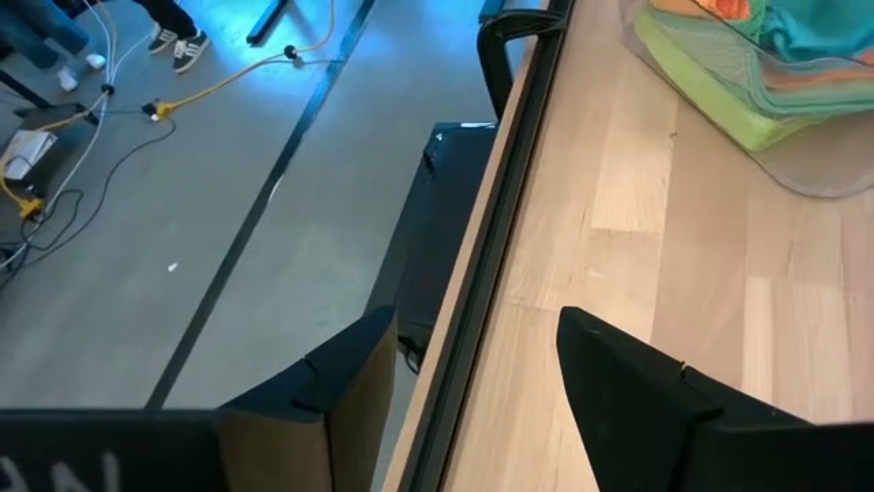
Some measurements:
What horizontal-and-vertical displacement aligns the gripper with the teal towel near (820, 34)?
Options: 23.4 cm left, then 9.0 cm up | 23.4 cm right, then 9.0 cm down | 23.4 cm left, then 9.0 cm down | 23.4 cm right, then 9.0 cm up
23.4 cm right, then 9.0 cm up
How much lateral travel brings the tool tip in line with the black frame rail near (505, 233)?
Options: 3.6 cm right | 3.6 cm left
3.6 cm right
how much sideways and how much vertical for the gripper to target the lime green towel near (710, 96)
Options: 18.1 cm right, then 5.2 cm down | 18.1 cm left, then 5.2 cm down | 18.1 cm left, then 5.2 cm up | 18.1 cm right, then 5.2 cm up
18.1 cm right, then 5.2 cm up
How much more forward travel do the fingers need to be level with the black frame rail near (505, 233)?
Options: 11.6 cm | 20.6 cm
20.6 cm
From this vantage point, how far off is the lime green towel near (710, 96)?
Options: 31.1 cm | 64.5 cm | 133.5 cm | 276.5 cm
31.1 cm
How far ahead along the tool axis is the teal towel near (820, 34) from the TCP?
Options: 21.8 cm | 34.2 cm | 13.9 cm | 53.6 cm
21.8 cm
